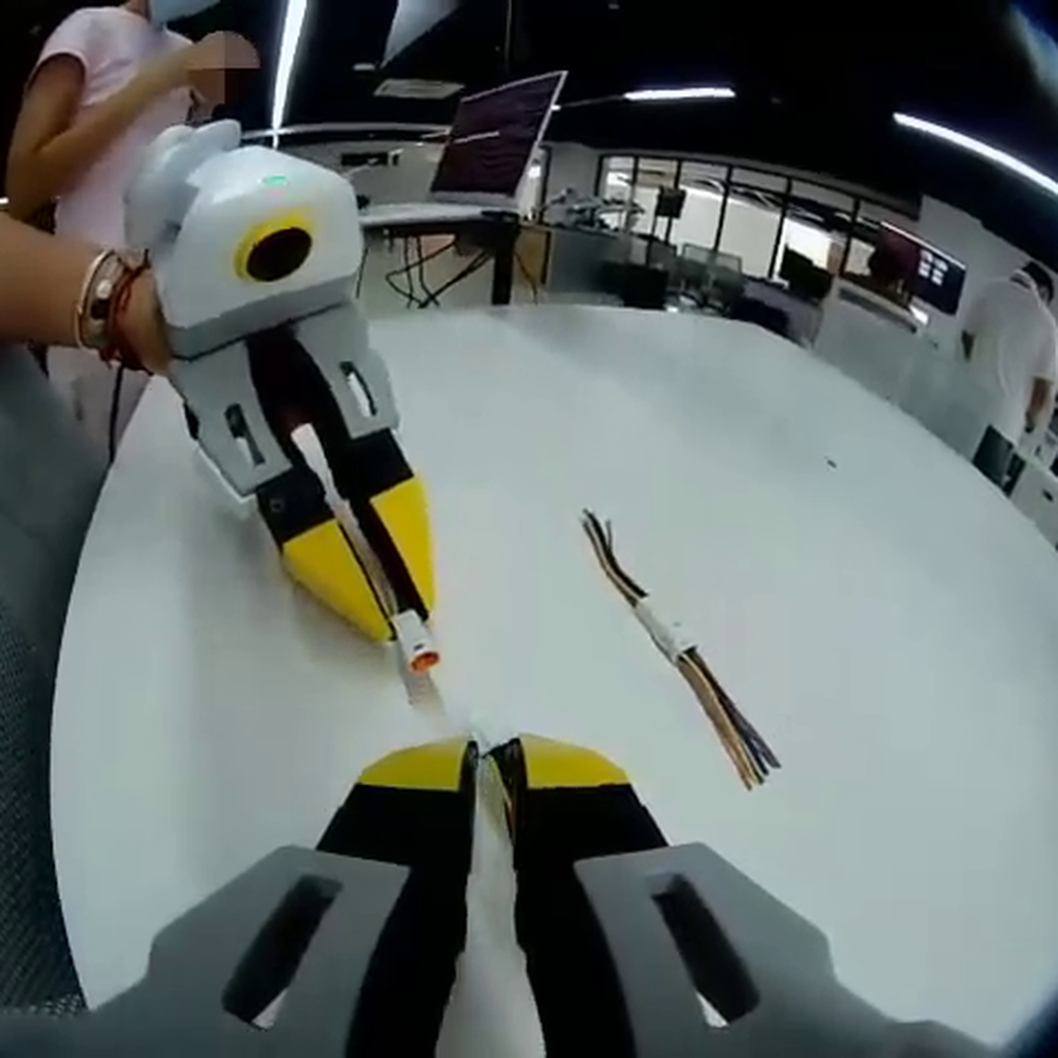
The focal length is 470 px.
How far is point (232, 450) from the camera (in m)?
0.147
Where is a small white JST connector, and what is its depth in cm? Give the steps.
Location: (411, 633)
Endpoints: (402, 614), (426, 671)
Apparent span = √((426 - 402)² + (671 - 614)²) = 62 px
Real span ≈ 2.3 cm
Distance from the camera = focal length · real span / apparent span = 470 · 2.3 / 62 = 17.4 cm
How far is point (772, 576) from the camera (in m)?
0.233
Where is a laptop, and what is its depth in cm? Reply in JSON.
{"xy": [490, 164], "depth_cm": 54.6}
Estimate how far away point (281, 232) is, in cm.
11.4
